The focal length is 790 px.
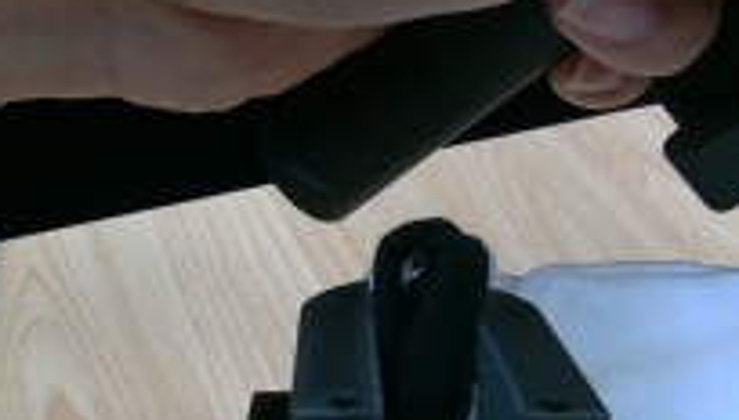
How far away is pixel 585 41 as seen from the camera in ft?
0.304

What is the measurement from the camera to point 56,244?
1.112 feet

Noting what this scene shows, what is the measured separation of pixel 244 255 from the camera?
339mm

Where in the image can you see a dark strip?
[432, 334]

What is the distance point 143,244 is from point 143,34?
0.283 m

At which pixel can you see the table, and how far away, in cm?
[23, 407], 26.8 cm

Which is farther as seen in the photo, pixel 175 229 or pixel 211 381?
pixel 175 229

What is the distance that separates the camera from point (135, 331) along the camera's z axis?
0.300 m

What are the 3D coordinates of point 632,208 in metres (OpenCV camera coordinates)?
(0.124, 0.000, 0.379)

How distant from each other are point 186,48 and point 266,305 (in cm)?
24.8

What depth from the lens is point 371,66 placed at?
0.119m

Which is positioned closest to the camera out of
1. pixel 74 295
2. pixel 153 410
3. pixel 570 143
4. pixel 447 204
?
pixel 153 410

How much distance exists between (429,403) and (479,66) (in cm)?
4.7

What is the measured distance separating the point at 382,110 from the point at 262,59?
45 millimetres

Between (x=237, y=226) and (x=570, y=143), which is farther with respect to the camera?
(x=570, y=143)

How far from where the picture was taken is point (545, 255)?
0.348 metres

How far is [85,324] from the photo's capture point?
0.301 metres

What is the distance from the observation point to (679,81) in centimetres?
11.2

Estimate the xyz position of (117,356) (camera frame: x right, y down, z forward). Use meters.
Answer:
(-0.095, 0.055, 0.288)
